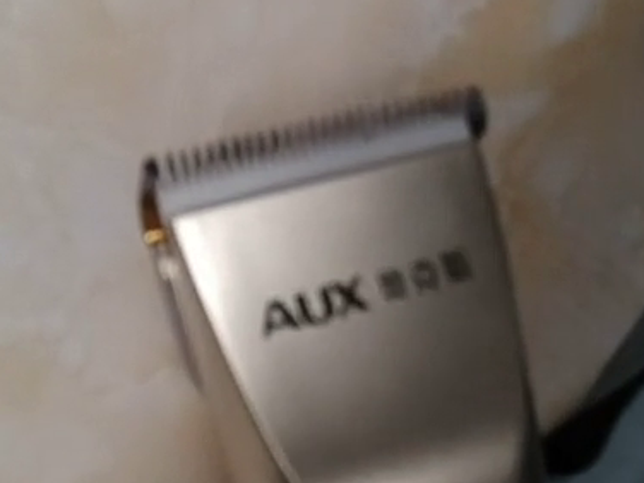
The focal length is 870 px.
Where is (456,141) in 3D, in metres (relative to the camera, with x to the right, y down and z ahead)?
(0.016, -0.012, 0.106)

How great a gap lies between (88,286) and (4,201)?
0.055 ft

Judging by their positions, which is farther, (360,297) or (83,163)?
(83,163)

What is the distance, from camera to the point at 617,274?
5.58 inches

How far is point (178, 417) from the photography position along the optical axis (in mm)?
124

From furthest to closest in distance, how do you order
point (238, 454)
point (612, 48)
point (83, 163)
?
point (612, 48) > point (83, 163) > point (238, 454)

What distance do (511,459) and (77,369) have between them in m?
0.06

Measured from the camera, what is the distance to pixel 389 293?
0.10m

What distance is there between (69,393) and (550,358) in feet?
0.25

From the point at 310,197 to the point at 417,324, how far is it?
19 mm

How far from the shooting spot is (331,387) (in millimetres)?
96

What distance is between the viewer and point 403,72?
5.12 inches

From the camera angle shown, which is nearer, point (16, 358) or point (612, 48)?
point (16, 358)

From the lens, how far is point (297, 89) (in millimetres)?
126

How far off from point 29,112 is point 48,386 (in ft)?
0.13

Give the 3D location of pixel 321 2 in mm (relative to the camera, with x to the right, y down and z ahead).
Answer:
(0, -35, 126)

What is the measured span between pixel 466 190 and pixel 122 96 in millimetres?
50

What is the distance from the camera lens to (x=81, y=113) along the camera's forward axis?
0.12 m

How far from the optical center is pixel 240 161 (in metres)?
0.10

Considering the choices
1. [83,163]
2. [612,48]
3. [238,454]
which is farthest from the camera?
[612,48]

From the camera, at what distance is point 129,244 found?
0.12 meters

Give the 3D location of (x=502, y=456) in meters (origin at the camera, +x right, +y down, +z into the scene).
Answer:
(0.021, 0.025, 0.098)
